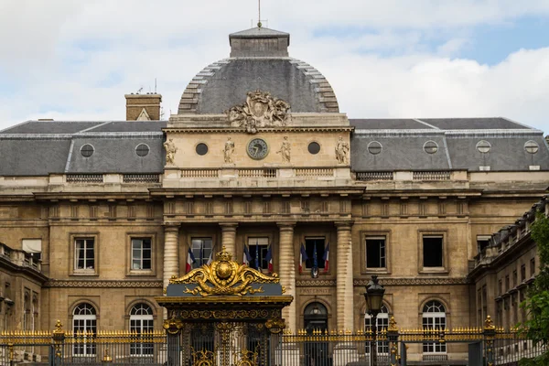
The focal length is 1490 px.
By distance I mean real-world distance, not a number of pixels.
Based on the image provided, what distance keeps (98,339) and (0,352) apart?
11.9 ft

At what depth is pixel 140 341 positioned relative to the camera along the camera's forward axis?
4656cm

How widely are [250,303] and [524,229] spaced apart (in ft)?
96.8

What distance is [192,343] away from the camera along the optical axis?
4459 centimetres

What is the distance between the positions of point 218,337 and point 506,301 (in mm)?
34910

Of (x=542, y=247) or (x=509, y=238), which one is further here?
(x=509, y=238)

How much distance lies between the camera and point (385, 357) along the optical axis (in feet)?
189

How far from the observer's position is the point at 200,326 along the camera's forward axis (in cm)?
4472

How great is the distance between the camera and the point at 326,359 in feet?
159

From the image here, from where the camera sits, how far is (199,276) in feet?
147

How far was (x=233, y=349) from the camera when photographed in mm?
44375

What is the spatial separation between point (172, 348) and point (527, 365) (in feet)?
34.5

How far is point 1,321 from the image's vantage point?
77000 millimetres

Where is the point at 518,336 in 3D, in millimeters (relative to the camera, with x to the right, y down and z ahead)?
(7549, 4745, 46250)

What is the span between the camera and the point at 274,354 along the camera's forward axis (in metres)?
44.9

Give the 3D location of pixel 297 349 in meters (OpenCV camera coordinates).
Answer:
(0.78, 5.57, 50.06)

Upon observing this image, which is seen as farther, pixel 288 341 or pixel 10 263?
pixel 10 263

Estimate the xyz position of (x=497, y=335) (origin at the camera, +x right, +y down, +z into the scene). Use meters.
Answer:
(7.14, 4.88, 47.84)

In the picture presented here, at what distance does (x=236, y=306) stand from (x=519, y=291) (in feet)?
104

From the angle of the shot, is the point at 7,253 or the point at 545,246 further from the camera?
the point at 7,253

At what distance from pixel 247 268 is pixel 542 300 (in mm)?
9185
